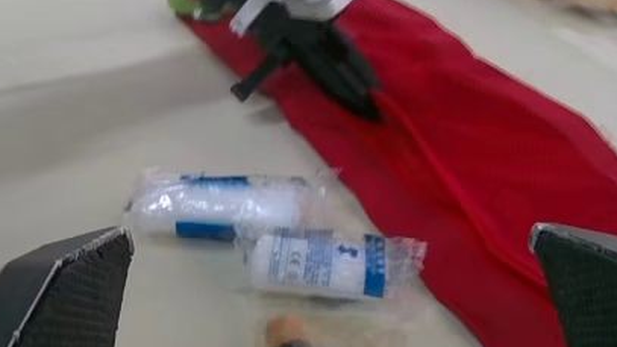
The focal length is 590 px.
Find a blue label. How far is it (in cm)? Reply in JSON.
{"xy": [373, 243], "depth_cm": 30.2}
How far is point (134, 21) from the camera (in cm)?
49.1
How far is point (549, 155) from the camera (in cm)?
37.1
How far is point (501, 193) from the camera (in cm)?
34.9
